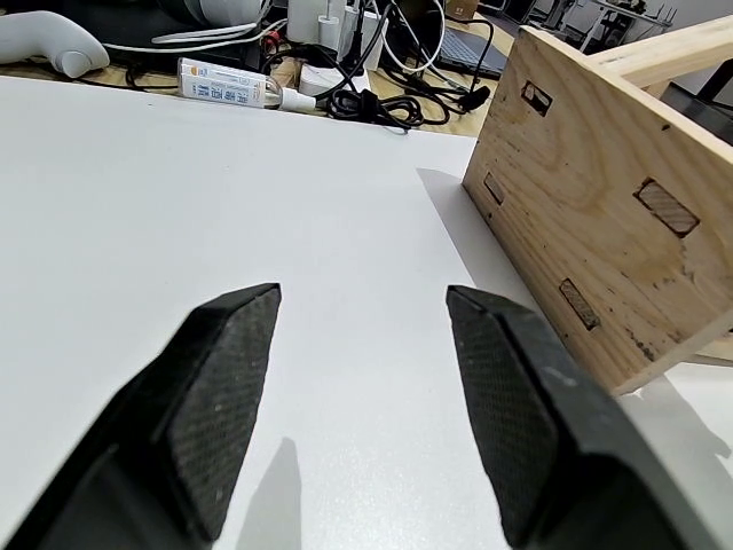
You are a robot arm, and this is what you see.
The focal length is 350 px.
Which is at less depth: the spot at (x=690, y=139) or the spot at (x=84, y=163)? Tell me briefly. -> Going with the spot at (x=690, y=139).
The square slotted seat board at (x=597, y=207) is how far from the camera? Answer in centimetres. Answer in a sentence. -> That's 21.8 cm.
